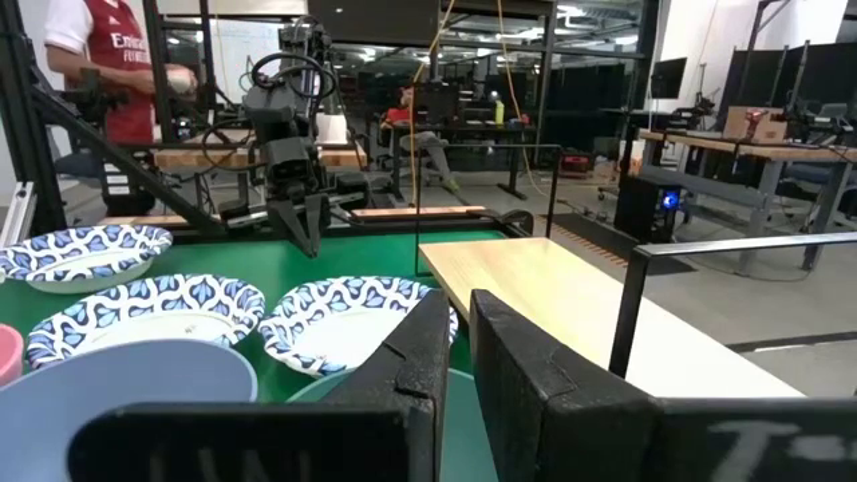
(1) which way to nudge the arm for the grey-blue bowl at column 165, row 370, left or right
Solution: Left
(2) How much reach is still needed along the approach axis to get level with the blue-patterned white bowl at column 192, row 307, in millimetres? Roughly is fine. Write numbers in words.
Solution: Three hundred twelve millimetres
(3) How much should the hand move in the plane at right angles to the fingers to point right at the green bowl at column 469, row 461, in millimetres? Roughly is fine. Write numbers in words.
Solution: Sixteen millimetres to the right; one hundred sixty-seven millimetres down
(4) Tell me how much farther the gripper must advance to line up with the green bowl at column 469, row 461. Report lengths in millimetres. Roughly is fine. Write numbers in words.
Solution: One hundred seven millimetres
(5) Looking at the image, how far left or right of the fingertips is the blue-patterned white bowl at column 192, row 307, in millimetres? Roughly is fine. Write numbers in words.
Solution: Two hundred sixty-four millimetres to the left
(6) Which way, up or down in the wrist camera picture, should the jaws move so they point straight at the grey-blue bowl at column 165, row 370?
Solution: Down
